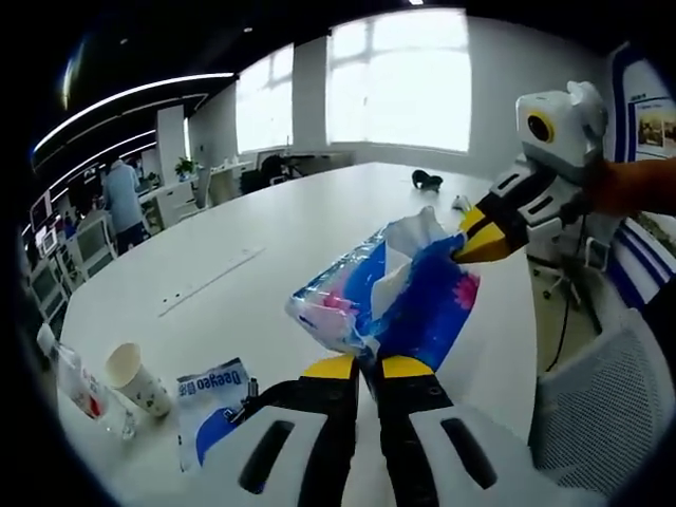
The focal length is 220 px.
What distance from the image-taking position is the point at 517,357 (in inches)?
9.14

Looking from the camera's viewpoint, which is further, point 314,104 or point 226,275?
point 314,104

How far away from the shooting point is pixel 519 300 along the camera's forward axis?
33.1 cm

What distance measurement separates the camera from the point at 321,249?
1.605 ft

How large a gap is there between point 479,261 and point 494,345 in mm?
177

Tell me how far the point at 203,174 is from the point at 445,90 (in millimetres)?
2513

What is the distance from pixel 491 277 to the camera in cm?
39.4

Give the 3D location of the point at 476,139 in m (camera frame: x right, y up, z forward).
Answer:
(1.134, 1.169, 1.728)

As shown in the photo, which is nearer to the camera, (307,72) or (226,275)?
(226,275)

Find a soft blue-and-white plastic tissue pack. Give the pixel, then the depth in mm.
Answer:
(407, 290), 138 mm

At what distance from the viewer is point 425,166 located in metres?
2.113

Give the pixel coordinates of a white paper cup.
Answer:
[137, 377]

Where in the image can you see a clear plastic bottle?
[79,386]

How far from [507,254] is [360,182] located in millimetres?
1023

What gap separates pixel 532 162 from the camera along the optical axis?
0.492 feet

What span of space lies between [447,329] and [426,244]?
0.213 ft

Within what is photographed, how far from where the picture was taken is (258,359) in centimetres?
24.6

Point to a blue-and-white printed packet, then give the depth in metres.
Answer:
(211, 407), 0.167 metres

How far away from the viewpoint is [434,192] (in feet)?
3.085

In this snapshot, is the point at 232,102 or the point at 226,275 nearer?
the point at 226,275

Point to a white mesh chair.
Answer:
[602,407]

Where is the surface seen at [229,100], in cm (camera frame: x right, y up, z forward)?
(-265.4, 324.3, 309.0)

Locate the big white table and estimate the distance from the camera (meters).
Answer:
(275, 227), 0.602 meters
